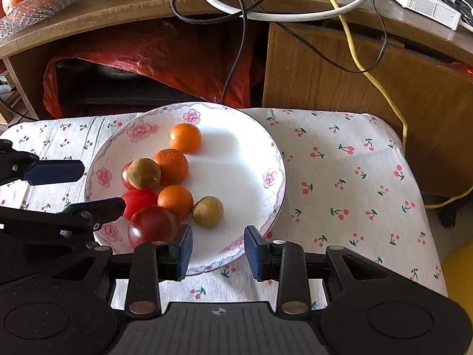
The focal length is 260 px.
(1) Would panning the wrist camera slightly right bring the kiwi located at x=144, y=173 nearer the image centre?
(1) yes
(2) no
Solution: 2
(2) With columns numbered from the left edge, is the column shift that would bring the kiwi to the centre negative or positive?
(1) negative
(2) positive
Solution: 2
